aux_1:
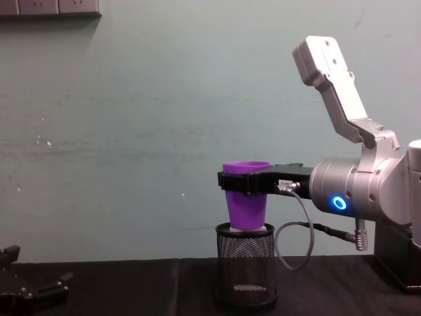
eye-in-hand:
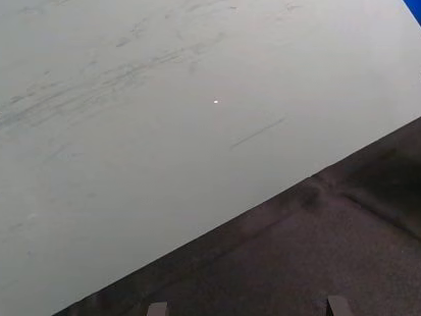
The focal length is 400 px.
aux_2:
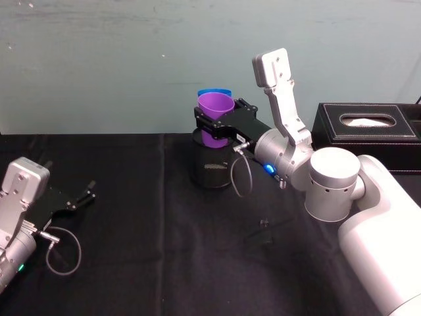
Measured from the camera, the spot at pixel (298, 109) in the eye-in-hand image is 29.5 inches away.
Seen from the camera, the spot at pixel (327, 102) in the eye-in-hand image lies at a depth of 30.0 inches.
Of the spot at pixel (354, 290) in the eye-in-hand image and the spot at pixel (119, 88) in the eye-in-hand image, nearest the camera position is the spot at pixel (354, 290) in the eye-in-hand image.
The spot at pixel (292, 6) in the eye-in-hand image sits 27.1 inches from the camera.
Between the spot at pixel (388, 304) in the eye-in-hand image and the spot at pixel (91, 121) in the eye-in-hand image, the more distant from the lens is the spot at pixel (91, 121) in the eye-in-hand image.
